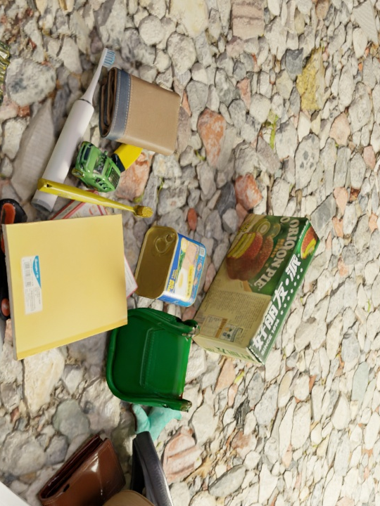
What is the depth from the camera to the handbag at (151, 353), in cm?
86.1
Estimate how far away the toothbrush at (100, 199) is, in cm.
78.8
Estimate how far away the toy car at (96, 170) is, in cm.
79.2
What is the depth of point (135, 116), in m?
0.81
